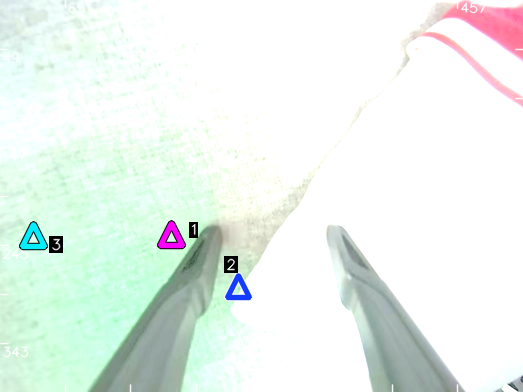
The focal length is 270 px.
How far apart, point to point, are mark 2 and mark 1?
0.036 m

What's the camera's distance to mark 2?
0.117 m

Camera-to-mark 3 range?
0.105 m

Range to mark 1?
0.111 m

